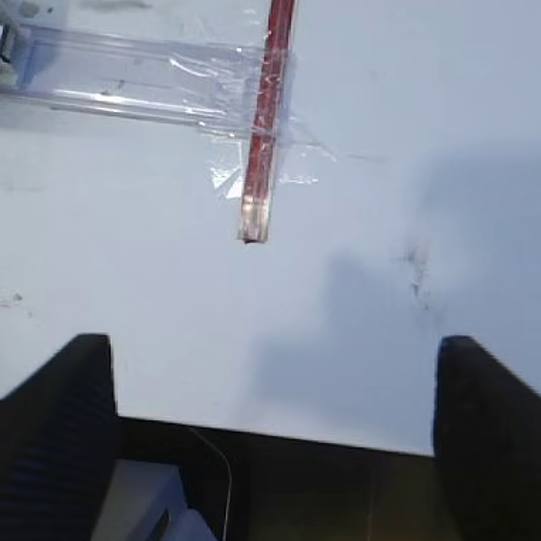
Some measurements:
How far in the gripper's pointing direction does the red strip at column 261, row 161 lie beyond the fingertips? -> 18.7 centimetres ahead.
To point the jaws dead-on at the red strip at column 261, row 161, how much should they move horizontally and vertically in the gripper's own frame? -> Go 0.5 centimetres left and 2.2 centimetres down.
